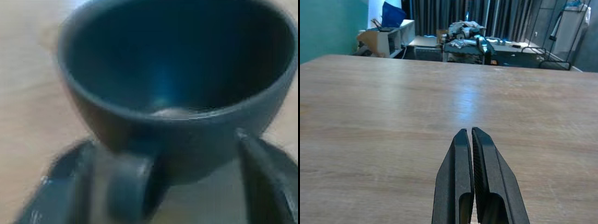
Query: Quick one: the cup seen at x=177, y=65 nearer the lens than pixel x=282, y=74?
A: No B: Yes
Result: A
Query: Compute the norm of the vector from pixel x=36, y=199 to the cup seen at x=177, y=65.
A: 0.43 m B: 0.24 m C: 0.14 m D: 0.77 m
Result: C
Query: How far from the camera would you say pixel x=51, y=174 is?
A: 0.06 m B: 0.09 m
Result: B
